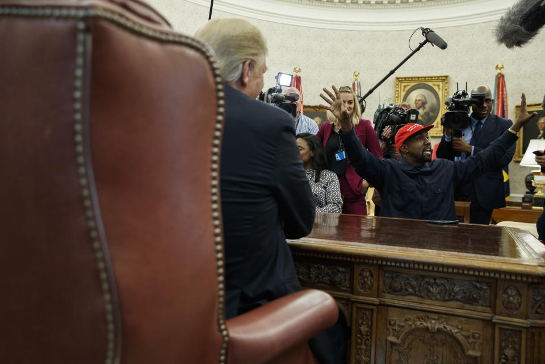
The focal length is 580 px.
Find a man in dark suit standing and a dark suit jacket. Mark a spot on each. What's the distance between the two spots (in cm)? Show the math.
Man in dark suit standing: at (471, 146), depth ≈ 406.0 cm
Dark suit jacket: at (261, 202), depth ≈ 203.0 cm
Difference in the image plane ≈ 147.2 cm
Depth difference = 406.0 − 203.0 = 203.0 cm
Straight-line distance = √(difference in the image plane² + depth difference²) = √(147.2² + 203.0²) = 250.8 cm
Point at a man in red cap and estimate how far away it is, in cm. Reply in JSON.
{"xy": [418, 168], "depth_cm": 358.7}
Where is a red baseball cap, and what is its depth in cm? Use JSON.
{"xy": [409, 132], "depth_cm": 363.7}
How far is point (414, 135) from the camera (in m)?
3.633
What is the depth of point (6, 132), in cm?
154.4
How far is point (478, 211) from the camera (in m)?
4.182
